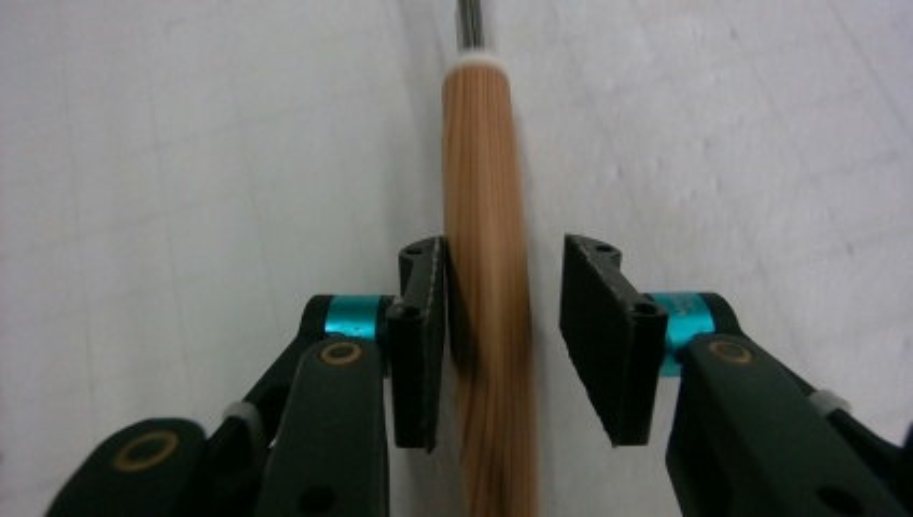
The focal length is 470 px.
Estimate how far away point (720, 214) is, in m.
0.12
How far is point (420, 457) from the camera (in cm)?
10.6
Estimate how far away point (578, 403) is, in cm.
10.8
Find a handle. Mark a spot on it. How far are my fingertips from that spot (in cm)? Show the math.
Where the fingertips would meet: pixel (492, 285), depth ≈ 11.2 cm
Handle: pixel (483, 194), depth ≈ 9.4 cm
Forward = object depth − fingertip depth = 9.4 − 11.2 = -1.8 cm
Right of the fingertips ≈ -0.3 cm
Down from the fingertips ≈ -1.9 cm
Straight-line distance = √(forward² + right² + down²) = √((-1.8)² + (-0.3)² + (-1.9)²) = 2.6 cm
